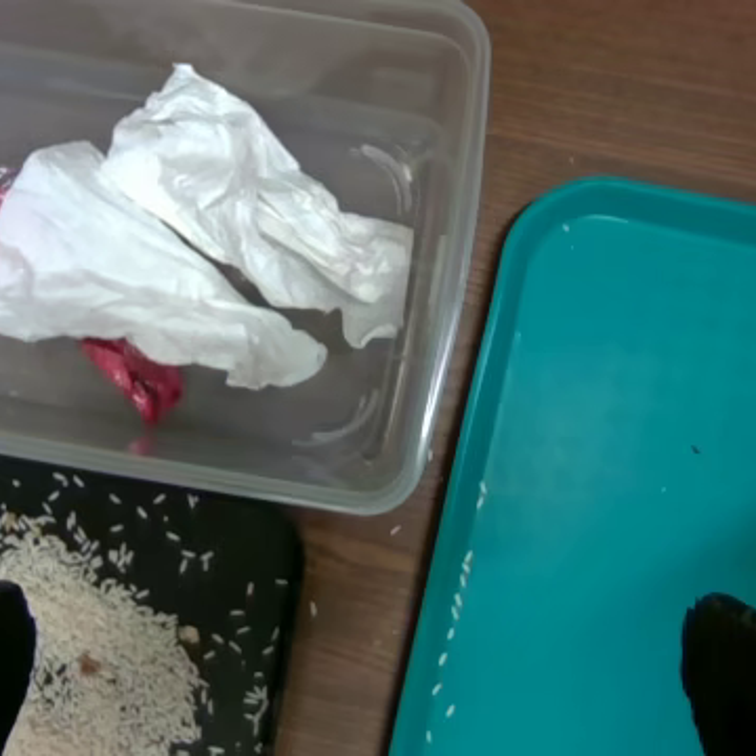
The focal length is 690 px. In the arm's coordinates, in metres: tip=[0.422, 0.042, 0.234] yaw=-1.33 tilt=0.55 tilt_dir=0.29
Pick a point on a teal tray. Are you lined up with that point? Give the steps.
Teal tray: pixel (748, 410)
Where the gripper would land: (369, 517)
Error right in the picture ≈ 0.180 m
Error up in the picture ≈ 0.040 m
Picture right, in the arm's axes = (cos(yaw), sin(yaw)) = (cos(-1.33), sin(-1.33)) = (0.238, -0.971)
Picture up, in the arm's axes = (-sin(yaw), cos(yaw)) = (0.971, 0.238)
Move = error right × picture right + error up × picture up = 0.180 × (0.238, -0.971) + 0.040 × (0.971, 0.238) = (0.082, -0.165) m
New position = tip + move = (0.422, 0.042) + (0.082, -0.165) = (0.504, -0.123) m
Distance to move = √(0.082² + (-0.165)²) = 0.184 m
Lined up (within 0.02 m)? 0.184 ≥ 0.02, so no
